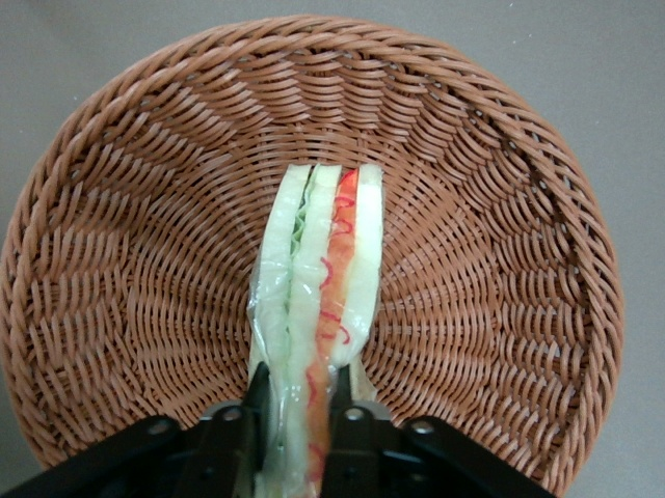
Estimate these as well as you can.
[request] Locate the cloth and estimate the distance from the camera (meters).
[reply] I'd need a view that shows the cloth, and this one doesn't.
